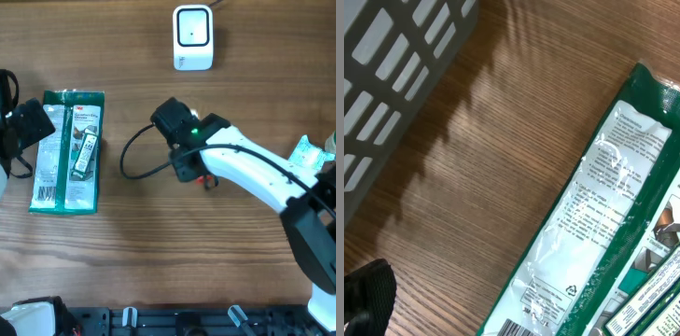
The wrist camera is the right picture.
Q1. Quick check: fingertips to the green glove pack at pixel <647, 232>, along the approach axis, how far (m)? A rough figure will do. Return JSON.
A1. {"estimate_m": 0.12}

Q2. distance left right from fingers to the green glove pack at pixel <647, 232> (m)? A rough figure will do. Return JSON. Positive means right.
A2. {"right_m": 0.07}

